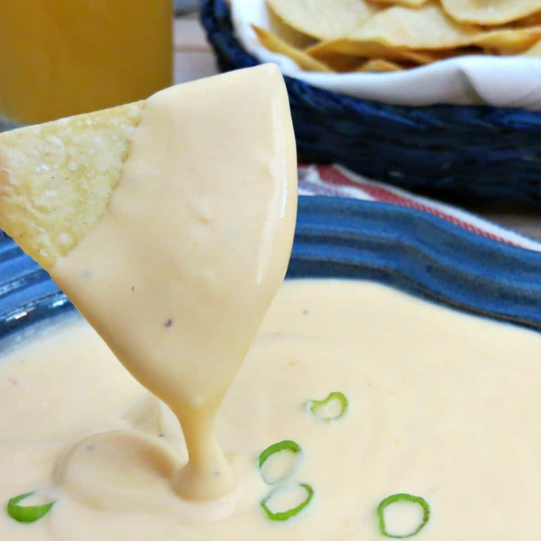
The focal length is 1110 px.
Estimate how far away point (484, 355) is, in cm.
27.7
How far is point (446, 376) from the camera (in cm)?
26.9
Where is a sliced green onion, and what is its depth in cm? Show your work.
Position in the image: (289, 511)
Edges: (265, 514), (313, 492)
Size in pixels = sqrt((313 - 265)^2 + (514 - 492)^2) = 53 px
Actual size: about 1.1 cm
Distance = focal length * actual size / size in pixels = 1110 * 1.1 / 53 = 23.0 cm
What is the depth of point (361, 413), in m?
0.26
